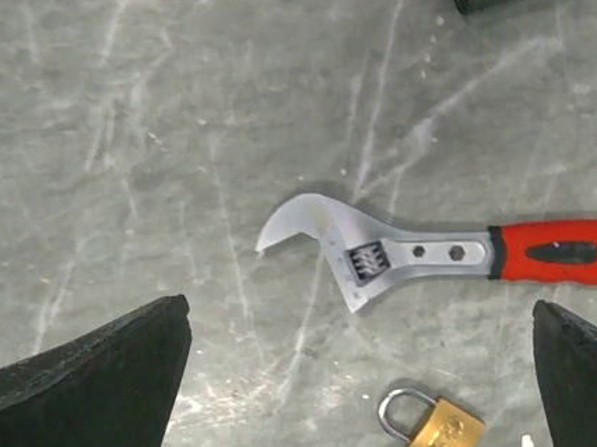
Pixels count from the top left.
If the image were rotated by four quarter turns, would the wrench at 554,252 sit on the right or left? Right
Suppose a detector swapped the horizontal pixel positions of the wrench at 554,252 and the brass padlock at 442,442, with x growing rightward. Would the x-value it gives the wrench at 554,252 be too small or too large? Too small
The brass padlock at 442,442 never gets reached by a sideways scan starting at the image centre if the scan goes which way, left or right? Left
Cropping slivers off the image's upper edge, which object is lost sooner, the brass padlock at 442,442 or the wrench at 554,252? The wrench
